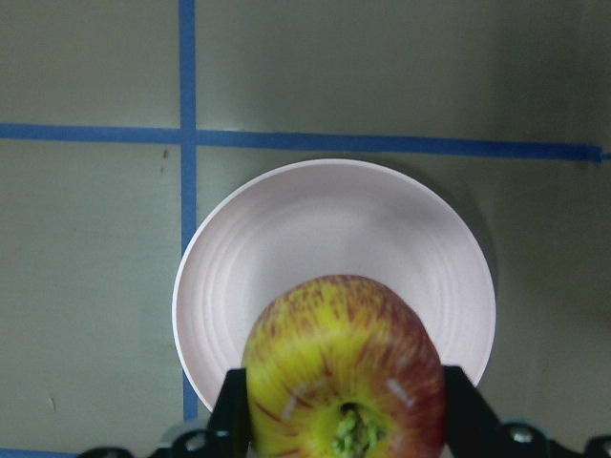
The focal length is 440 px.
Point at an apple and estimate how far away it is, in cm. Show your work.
Pixel: (340, 360)
Edge pixels: (244, 366), (442, 366)
Span in the image = 442 - 244 = 198 px
Actual span ≈ 6.1 cm
Depth = focal length × actual span / span in the image = 440 × 6.1 / 198 = 13.6 cm
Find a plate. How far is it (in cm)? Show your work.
Pixel: (308, 219)
Edge pixels: (174, 292), (486, 263)
Span in the image = √((486 - 174)² + (292 - 263)²) = 313 px
Actual span ≈ 19.0 cm
Depth = focal length × actual span / span in the image = 440 × 19.0 / 313 = 26.7 cm
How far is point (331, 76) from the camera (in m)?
0.273
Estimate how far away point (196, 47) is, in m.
0.273
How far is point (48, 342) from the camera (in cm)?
31.5
